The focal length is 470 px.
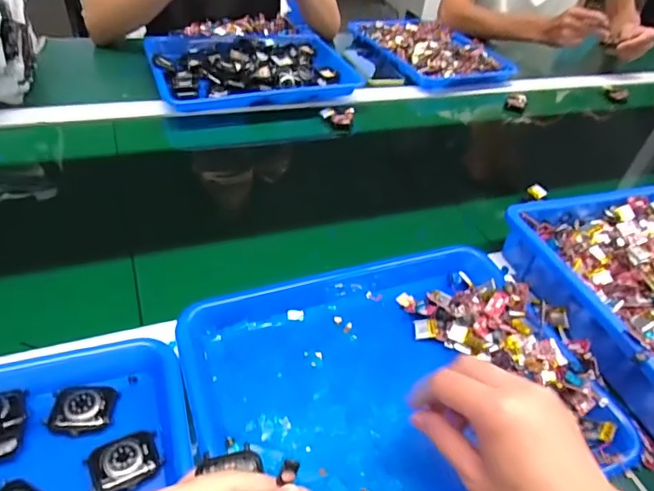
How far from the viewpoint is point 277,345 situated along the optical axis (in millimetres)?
422

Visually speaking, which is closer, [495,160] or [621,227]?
[621,227]

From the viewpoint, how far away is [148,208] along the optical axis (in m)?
1.067

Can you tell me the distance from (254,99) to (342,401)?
0.501 metres

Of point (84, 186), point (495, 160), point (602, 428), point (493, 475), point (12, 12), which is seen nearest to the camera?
point (493, 475)

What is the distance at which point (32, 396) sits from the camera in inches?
13.92

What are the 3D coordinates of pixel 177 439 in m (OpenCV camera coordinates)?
(-0.107, 0.138, 0.333)

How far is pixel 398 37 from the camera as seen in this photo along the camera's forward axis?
0.946m

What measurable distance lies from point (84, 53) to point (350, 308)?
738 mm

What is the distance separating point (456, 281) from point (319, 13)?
0.636 metres

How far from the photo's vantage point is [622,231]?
52.5 cm

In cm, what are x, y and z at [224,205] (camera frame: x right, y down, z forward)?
(-25.5, -9.9, 117.1)

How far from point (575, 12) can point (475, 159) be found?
1.933 feet

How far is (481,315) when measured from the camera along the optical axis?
17.80 inches

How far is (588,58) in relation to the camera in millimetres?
1271

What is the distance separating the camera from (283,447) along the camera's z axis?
354mm

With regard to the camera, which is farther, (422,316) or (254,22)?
(254,22)

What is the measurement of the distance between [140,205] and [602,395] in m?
0.956

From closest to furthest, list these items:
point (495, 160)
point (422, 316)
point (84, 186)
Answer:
1. point (422, 316)
2. point (84, 186)
3. point (495, 160)

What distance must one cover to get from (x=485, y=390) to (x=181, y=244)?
37.64 inches

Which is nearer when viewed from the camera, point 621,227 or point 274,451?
point 274,451

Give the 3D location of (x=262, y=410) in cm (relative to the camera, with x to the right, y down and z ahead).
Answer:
(-5.2, 13.1, 37.4)

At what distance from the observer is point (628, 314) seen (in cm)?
44.1
